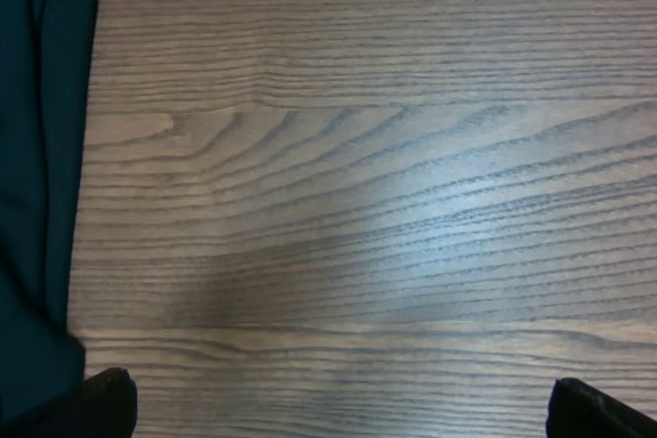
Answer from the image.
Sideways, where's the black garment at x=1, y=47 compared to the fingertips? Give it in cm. Approximately 18.8cm left.
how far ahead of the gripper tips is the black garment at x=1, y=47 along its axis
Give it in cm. 18.7cm in the pointing direction.
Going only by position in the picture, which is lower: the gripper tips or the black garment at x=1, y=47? In the picture, the gripper tips appear lower than the black garment at x=1, y=47.
